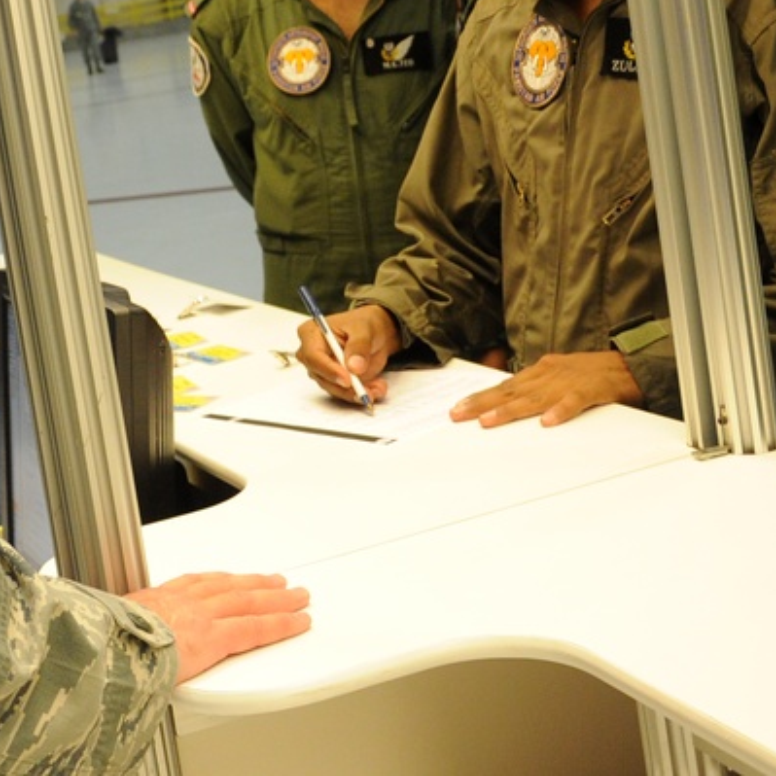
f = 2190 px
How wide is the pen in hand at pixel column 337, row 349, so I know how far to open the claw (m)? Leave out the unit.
0.010
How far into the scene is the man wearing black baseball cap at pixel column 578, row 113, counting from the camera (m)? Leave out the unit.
2.212
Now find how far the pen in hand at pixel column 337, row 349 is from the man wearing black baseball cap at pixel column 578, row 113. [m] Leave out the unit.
0.341
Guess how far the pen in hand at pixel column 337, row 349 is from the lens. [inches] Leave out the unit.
87.4
